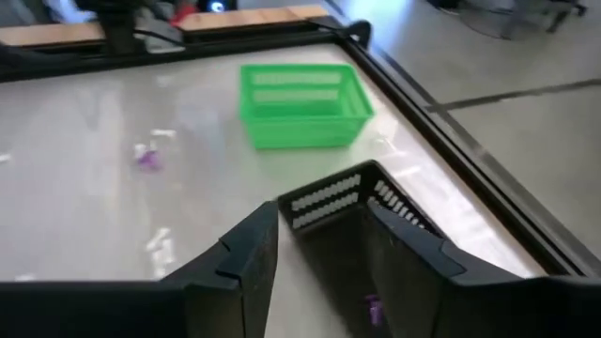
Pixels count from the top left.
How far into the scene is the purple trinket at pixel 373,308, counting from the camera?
0.8 ft.
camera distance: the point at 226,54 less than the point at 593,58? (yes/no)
Yes.
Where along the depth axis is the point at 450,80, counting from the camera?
7.0 ft.
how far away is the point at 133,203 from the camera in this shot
1.0 ft.
